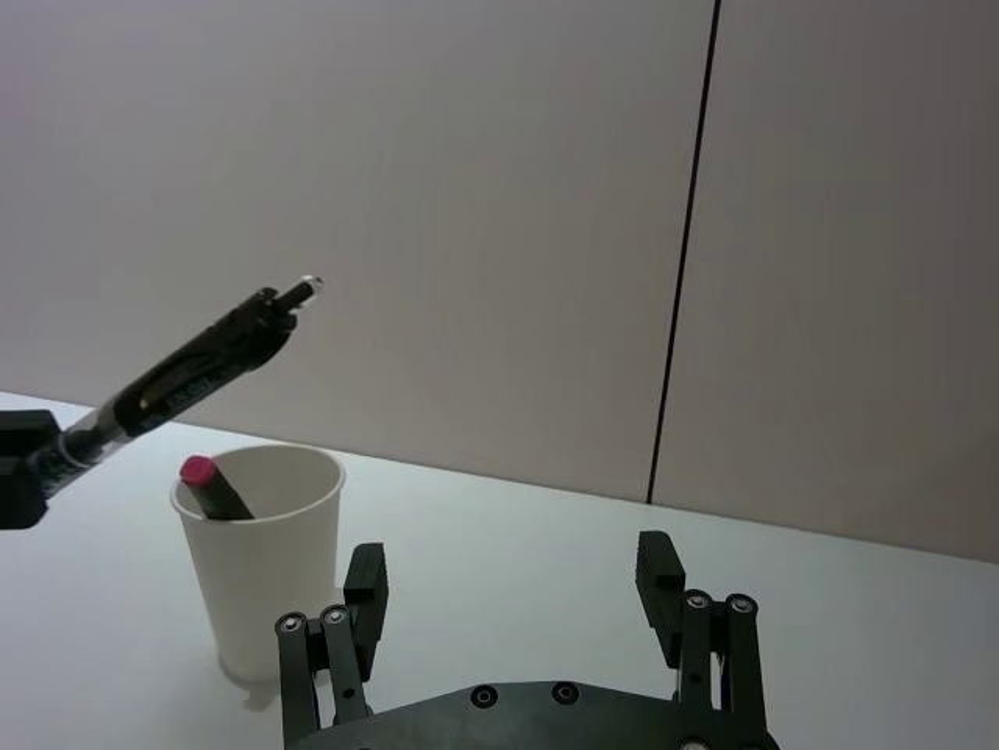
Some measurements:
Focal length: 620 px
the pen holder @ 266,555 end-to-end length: 13.3 cm
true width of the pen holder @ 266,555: 7.5 cm
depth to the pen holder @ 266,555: 30.2 cm
